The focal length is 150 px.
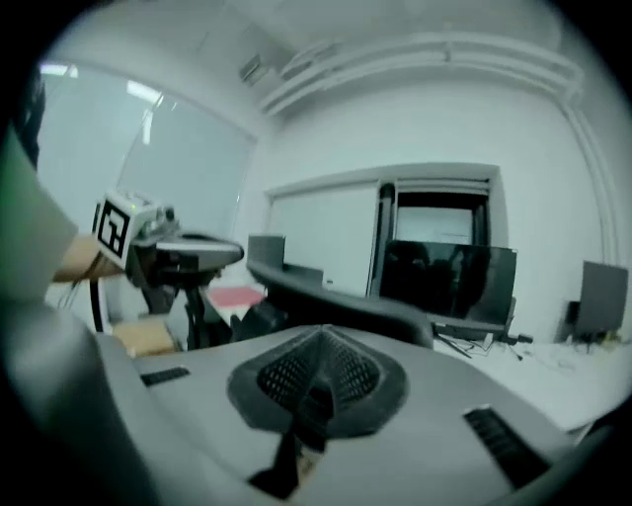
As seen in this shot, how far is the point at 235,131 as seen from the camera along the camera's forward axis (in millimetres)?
1266

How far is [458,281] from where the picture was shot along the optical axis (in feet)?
1.685

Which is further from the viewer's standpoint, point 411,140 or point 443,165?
point 411,140

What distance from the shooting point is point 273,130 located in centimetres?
162.9

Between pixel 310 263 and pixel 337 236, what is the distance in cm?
36.1

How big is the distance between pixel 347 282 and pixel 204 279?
109.5 centimetres

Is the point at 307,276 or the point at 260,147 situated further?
the point at 260,147

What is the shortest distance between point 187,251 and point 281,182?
1.624 meters

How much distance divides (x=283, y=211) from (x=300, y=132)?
0.979 m

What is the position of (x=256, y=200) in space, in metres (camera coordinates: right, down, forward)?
(-0.787, -0.642, 1.667)

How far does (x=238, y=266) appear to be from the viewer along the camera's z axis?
155.0cm

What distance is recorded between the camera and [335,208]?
4.259 feet

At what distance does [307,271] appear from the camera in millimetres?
1111

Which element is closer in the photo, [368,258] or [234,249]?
[234,249]

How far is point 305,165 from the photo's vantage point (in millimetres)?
1366

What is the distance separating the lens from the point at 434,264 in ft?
1.913

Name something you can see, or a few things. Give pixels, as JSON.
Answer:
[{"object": "chair backrest", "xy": [346, 302]}]

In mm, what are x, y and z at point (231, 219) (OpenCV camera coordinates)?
(-979, -363, 1467)
